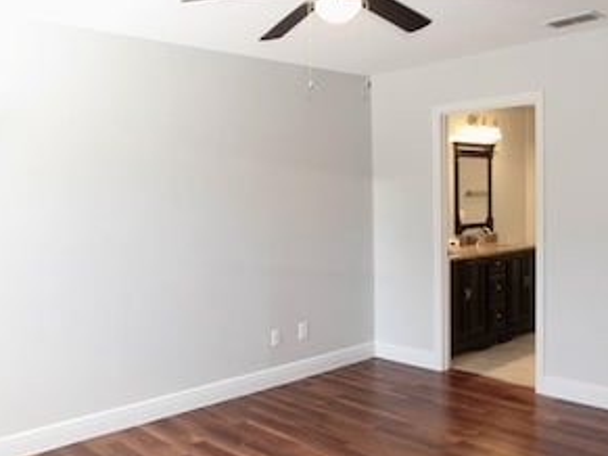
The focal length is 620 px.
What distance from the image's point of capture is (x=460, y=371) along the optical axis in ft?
16.6

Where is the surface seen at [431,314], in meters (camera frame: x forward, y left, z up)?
(5.07, -1.00, -0.69)

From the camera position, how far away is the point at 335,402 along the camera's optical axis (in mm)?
4300

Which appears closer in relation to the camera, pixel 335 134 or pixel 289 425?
pixel 289 425

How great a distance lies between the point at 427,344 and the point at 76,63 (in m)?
3.37

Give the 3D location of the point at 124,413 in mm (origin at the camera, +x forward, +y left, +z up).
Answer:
(3782, 1114, -1136)

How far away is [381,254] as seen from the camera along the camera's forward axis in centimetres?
539

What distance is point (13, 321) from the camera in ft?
10.8

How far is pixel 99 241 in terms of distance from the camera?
143 inches

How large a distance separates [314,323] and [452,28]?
2.39m

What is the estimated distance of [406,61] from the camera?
188 inches

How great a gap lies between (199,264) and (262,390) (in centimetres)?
108

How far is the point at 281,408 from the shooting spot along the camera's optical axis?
13.7 ft

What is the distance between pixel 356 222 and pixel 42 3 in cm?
302

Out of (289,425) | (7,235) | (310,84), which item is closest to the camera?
(7,235)

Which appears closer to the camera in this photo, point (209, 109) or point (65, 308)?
point (65, 308)

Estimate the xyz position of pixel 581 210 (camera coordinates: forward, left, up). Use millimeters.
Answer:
(4236, -1807, 119)

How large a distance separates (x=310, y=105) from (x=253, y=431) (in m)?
2.46

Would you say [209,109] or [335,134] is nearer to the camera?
[209,109]

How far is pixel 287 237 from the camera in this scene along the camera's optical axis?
4.71 m

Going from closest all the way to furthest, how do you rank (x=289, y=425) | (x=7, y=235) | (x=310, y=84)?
(x=7, y=235) < (x=289, y=425) < (x=310, y=84)

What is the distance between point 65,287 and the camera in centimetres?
349

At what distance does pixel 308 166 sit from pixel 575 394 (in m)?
2.44
